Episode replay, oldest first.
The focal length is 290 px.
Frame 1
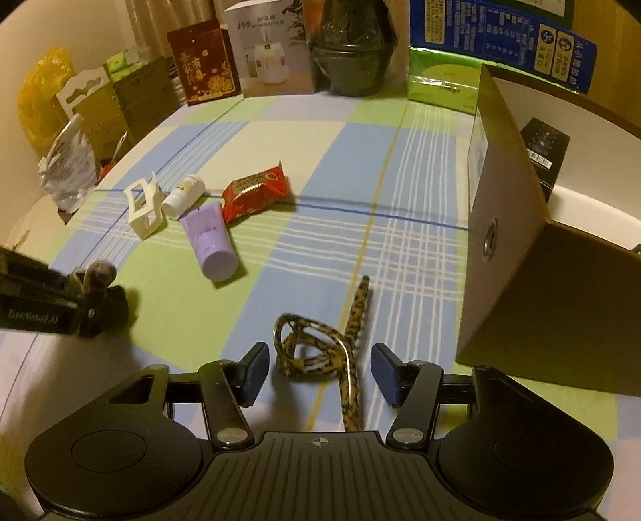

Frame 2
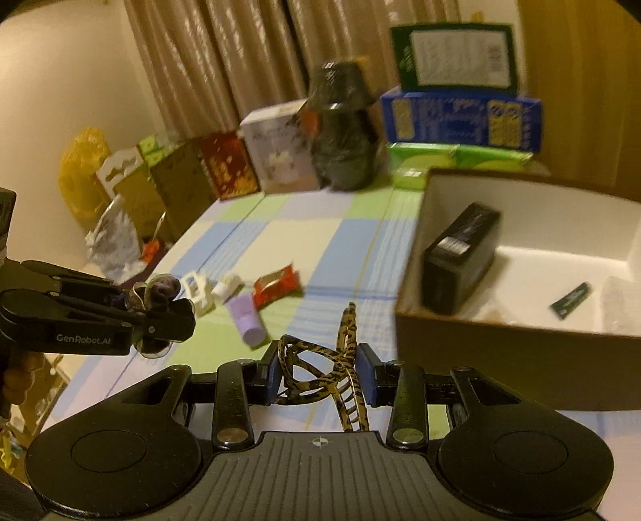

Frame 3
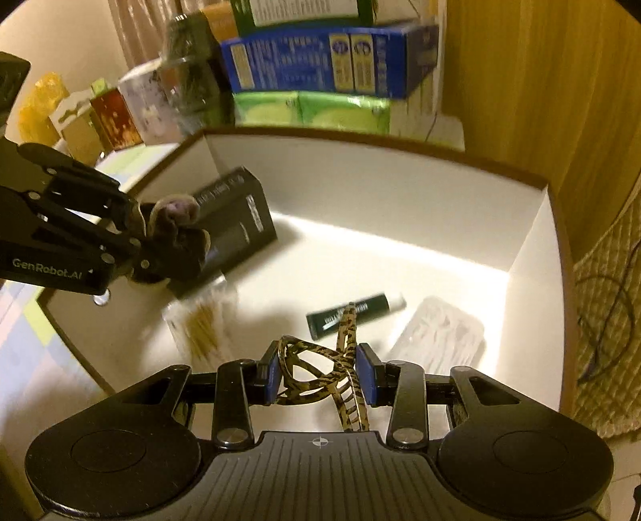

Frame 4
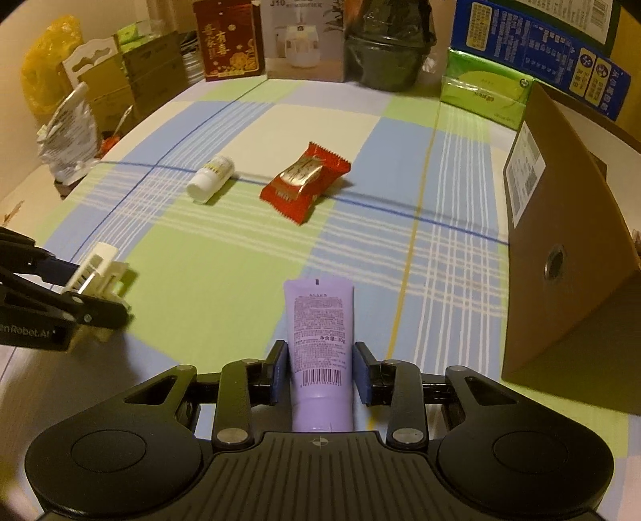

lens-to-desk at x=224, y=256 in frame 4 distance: 21 cm
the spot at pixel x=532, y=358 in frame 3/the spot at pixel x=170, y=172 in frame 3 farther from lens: the spot at pixel x=170, y=172 in frame 3
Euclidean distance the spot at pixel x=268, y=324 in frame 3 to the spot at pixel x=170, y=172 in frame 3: 18 cm
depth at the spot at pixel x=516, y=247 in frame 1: 10 cm
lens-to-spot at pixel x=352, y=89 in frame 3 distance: 31 cm
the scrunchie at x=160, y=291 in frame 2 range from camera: 21 cm
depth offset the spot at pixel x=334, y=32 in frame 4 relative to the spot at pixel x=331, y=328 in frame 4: 19 cm
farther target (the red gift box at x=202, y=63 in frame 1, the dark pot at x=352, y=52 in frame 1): the red gift box
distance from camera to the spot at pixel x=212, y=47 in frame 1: 37 cm
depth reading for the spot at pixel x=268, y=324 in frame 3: 26 cm
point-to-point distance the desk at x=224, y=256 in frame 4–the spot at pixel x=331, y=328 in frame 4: 11 cm
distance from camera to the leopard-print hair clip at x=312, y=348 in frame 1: 18 cm
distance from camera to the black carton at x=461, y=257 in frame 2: 27 cm
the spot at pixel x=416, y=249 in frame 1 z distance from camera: 22 cm
